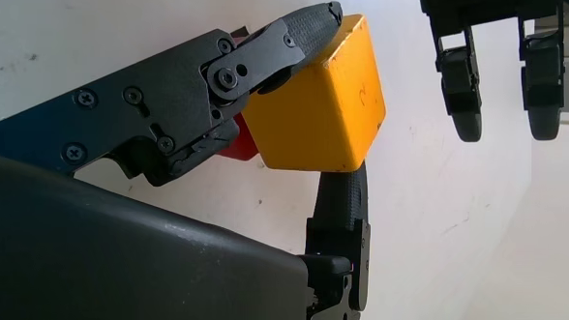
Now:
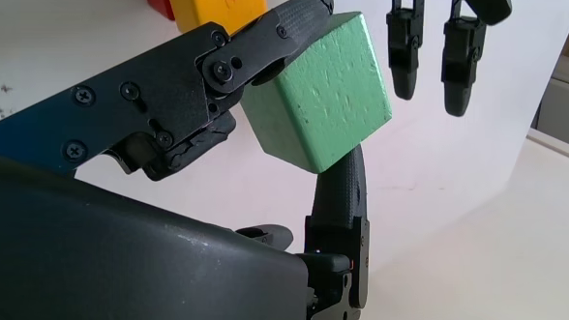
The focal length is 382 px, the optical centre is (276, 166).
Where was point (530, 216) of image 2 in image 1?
[562, 195]
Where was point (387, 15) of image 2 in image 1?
[437, 63]
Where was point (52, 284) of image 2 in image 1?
on the gripper
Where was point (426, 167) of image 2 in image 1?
[469, 193]
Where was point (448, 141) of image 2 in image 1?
[478, 159]
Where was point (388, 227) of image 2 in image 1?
[457, 270]
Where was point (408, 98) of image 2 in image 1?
[476, 139]
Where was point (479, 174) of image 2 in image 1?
[507, 177]
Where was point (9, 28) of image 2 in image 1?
hidden
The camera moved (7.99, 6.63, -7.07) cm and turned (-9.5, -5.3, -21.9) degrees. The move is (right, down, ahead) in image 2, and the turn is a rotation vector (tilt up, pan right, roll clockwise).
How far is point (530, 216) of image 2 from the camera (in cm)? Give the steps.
Match in image 1: (562, 195)
Lens distortion: small
With the camera's turn undone = (562, 195) rotated by (9.5, 5.3, 21.9) degrees = (591, 250)
Disparity in x = 591 - 530 = 61 px
Pixels from centre = 591 - 276 = 315 px
Depth = (focal length * move right - pixels from centre * move ahead) / disparity = (382 * 7.99 - 315 * (-7.07)) / 61 = (3052.18 - (-2227.05)) / 61 = 5279.23 / 61 = 86.5 cm
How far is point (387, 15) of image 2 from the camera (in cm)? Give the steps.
Match in image 1: (437, 63)
Lens distortion: small
With the camera's turn undone = (437, 63) rotated by (9.5, 5.3, 21.9) degrees = (531, 69)
Disparity in x = 531 - 387 = 144 px
Pixels from centre = 531 - 276 = 255 px
Depth = (focal length * move right - pixels from centre * move ahead) / disparity = (382 * 7.99 - 255 * (-7.07)) / 144 = (3052.18 - (-1802.85)) / 144 = 4855.03 / 144 = 33.7 cm
